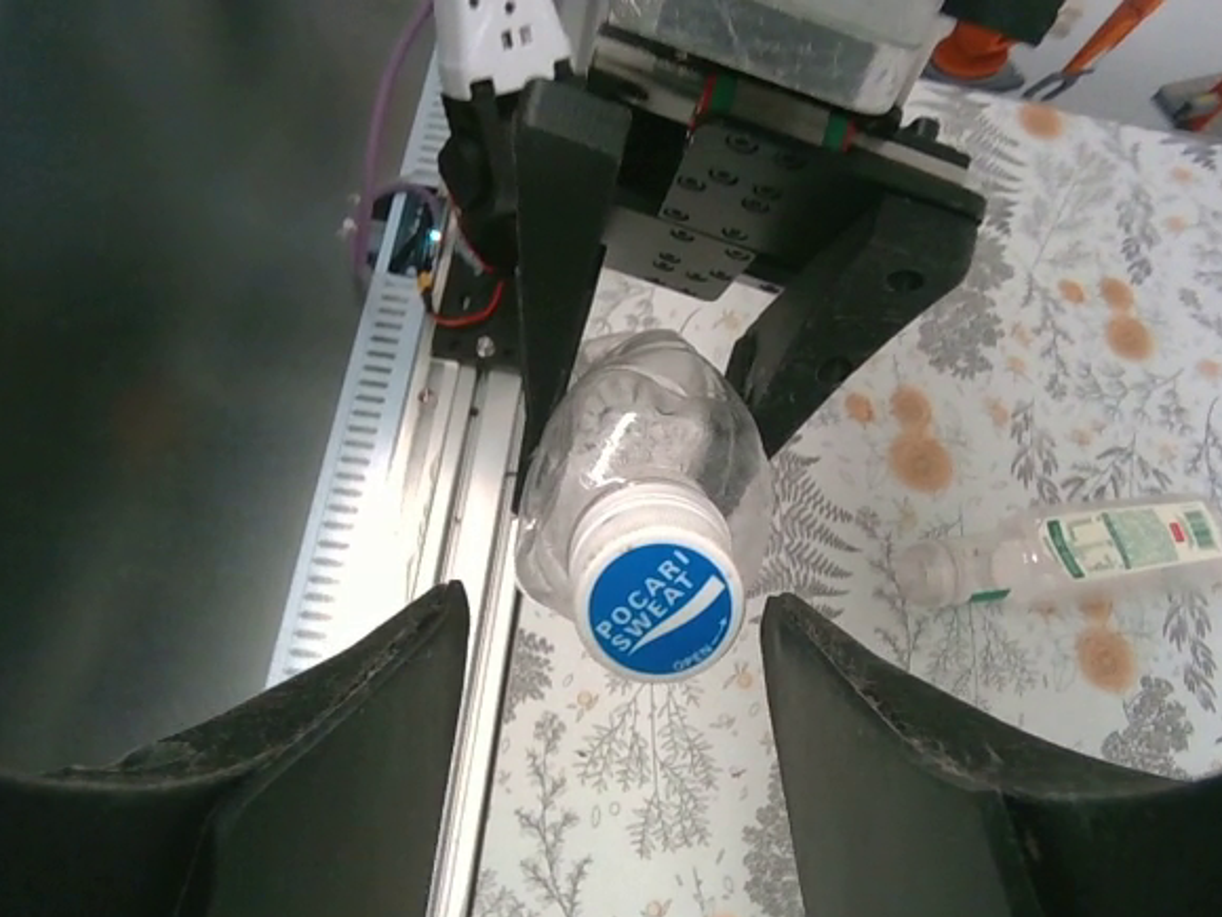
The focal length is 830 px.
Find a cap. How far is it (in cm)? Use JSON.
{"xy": [658, 595], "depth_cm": 13.6}
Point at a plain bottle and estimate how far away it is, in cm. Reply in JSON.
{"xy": [649, 494], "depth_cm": 15.4}
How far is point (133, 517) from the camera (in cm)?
48.2
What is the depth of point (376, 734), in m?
0.095
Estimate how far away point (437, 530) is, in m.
0.505
